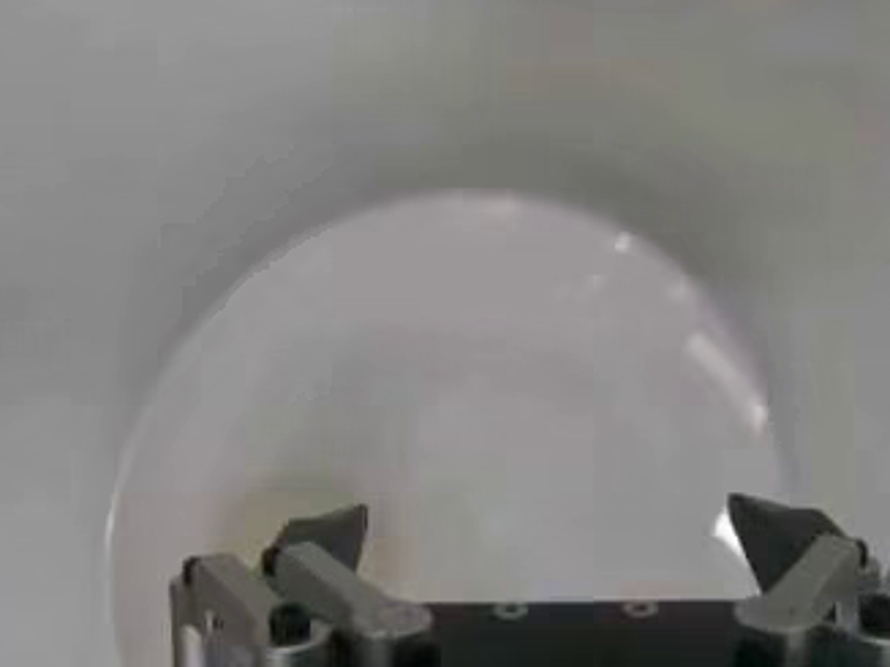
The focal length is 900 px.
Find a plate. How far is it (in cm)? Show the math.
Position in the image: (453, 368)
Opposite edges: (120, 479), (746, 366)
Size in the image = sqrt((746 - 120)^2 + (479 - 366)^2) = 636 px
True size ≈ 28.3 cm
Distance from the camera = focal length * true size / size in the image = 900 * 28.3 / 636 = 40.0 cm
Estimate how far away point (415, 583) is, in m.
0.41
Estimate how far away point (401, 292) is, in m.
0.40
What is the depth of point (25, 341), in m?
0.36
